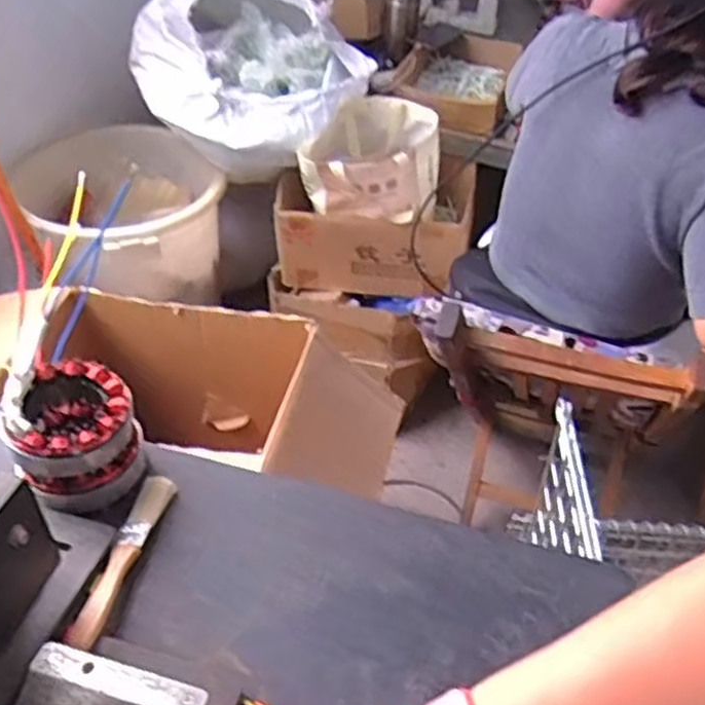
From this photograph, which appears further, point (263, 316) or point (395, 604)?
point (263, 316)

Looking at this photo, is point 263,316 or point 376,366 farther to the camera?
point 376,366

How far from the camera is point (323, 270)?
1535 millimetres

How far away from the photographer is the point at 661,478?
1.499 metres

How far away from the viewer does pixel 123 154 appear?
1.623 meters

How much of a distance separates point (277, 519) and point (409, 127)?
102.9 centimetres

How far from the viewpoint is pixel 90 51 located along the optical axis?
159.8 centimetres

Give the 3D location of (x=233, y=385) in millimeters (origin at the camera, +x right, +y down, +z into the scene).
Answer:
(-196, 54, 1313)

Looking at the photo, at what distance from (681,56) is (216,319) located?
2.454 feet

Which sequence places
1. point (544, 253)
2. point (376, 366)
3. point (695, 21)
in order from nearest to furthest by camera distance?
point (695, 21)
point (544, 253)
point (376, 366)

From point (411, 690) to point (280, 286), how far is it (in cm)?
113.8

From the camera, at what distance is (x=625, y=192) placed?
94.3 cm

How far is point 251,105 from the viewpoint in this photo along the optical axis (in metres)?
1.424

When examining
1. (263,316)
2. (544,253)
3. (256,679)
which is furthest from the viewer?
(263,316)

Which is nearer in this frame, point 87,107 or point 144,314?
point 144,314

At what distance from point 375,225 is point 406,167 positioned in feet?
0.439

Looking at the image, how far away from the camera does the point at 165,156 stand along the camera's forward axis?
1.650 m

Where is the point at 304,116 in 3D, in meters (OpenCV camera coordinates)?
(-0.086, -0.427, 1.394)

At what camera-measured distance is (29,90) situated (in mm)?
1523

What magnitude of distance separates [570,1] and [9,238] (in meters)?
1.196

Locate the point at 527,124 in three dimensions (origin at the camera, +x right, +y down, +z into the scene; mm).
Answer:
(237, -309, 1025)

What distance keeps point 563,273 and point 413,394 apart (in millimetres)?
554

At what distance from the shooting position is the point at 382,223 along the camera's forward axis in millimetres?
1422
